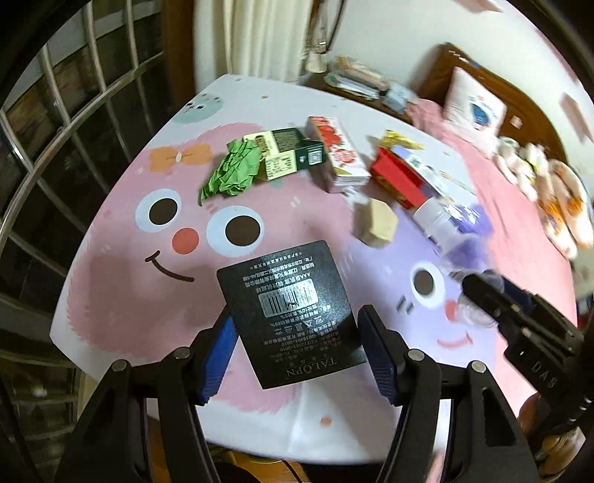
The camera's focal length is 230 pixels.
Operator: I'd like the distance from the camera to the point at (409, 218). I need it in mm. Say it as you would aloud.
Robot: three hundred twenty millimetres
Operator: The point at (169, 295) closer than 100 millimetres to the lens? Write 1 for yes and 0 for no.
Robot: 0
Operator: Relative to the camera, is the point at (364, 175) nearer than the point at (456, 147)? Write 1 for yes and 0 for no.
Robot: 1
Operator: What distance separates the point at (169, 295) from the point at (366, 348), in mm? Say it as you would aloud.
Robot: two hundred nine millimetres
